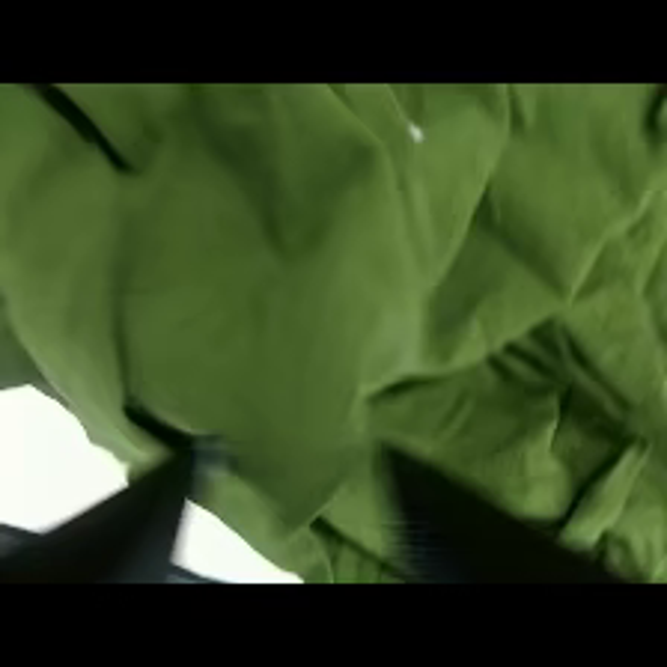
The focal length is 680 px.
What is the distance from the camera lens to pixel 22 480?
29.1 centimetres

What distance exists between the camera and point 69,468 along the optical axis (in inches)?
11.54

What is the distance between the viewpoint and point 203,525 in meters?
0.306
